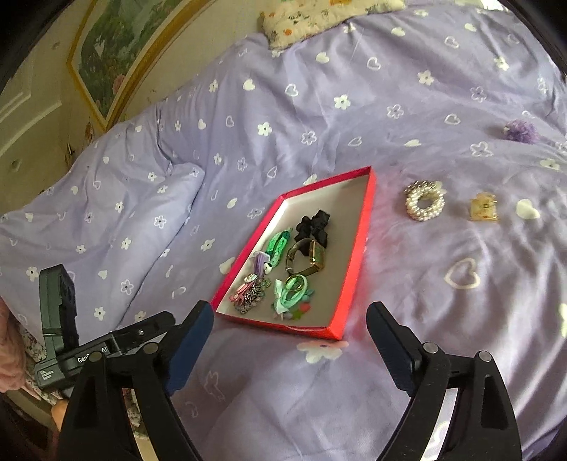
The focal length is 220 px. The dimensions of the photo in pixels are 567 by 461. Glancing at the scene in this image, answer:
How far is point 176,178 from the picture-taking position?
0.736 metres

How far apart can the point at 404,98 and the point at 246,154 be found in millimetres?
493

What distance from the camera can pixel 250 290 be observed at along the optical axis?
1.016ft

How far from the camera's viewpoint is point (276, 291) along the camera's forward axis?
25.5cm

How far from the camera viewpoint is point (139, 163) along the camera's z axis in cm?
77.9

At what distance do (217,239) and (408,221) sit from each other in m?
0.417

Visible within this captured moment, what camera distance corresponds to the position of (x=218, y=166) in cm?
73.3

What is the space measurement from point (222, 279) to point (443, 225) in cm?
35.4

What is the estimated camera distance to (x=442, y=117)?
33.7cm

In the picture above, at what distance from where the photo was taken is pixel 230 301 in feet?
1.059

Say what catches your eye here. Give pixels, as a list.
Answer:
- purple scrunchie (518, 131)
- small amber clip (483, 207)
- pearl bracelet (424, 201)

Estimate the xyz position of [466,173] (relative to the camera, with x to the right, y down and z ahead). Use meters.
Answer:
(0.261, -0.101, 0.227)

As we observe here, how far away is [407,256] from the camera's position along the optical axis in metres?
0.211

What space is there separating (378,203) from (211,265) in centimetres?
33.8

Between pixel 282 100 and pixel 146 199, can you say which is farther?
pixel 146 199

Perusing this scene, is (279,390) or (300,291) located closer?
(279,390)

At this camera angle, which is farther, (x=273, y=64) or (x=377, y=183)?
(x=273, y=64)

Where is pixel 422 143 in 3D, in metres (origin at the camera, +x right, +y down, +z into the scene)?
(0.257, -0.190, 0.327)
